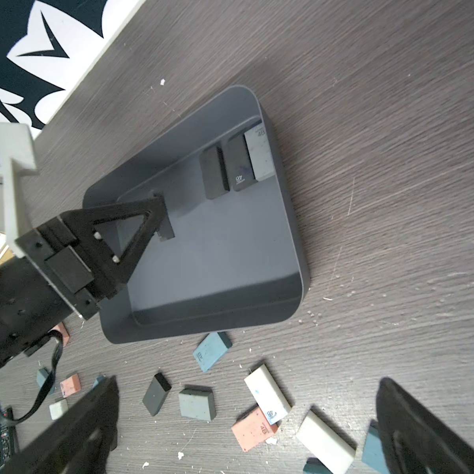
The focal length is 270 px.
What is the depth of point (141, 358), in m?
0.364
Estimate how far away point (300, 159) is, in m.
0.240
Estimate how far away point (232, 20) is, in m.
0.275
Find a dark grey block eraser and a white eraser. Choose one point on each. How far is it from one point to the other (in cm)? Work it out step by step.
Dark grey block eraser: at (158, 389), depth ≈ 33.2 cm
White eraser: at (318, 438), depth ≈ 22.6 cm
Gap in the image plane ≈ 17.5 cm
Depth gap = 33.2 − 22.6 = 10.6 cm
Straight-line distance = √(gap in the image plane² + depth gap²) = √(17.5² + 10.6²) = 20.5 cm
